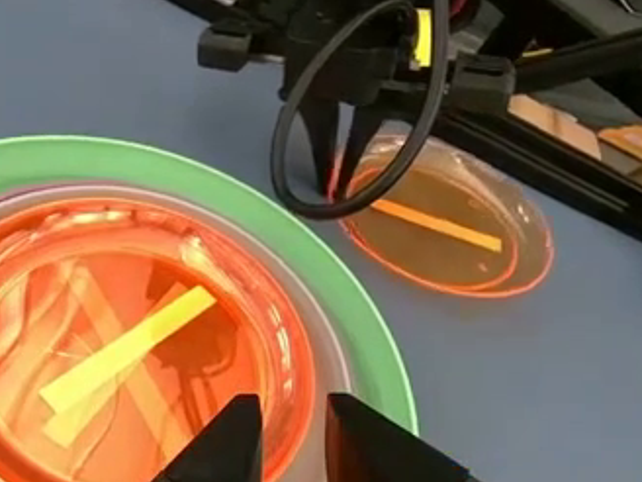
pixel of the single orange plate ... 445,224
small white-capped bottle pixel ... not in frame
